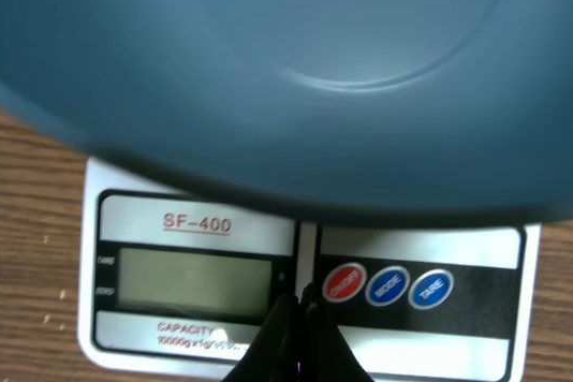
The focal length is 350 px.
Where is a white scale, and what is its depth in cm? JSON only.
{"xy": [190, 264], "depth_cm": 11.5}
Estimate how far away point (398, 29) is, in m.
0.091
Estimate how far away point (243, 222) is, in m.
0.114
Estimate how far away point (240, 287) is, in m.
0.115
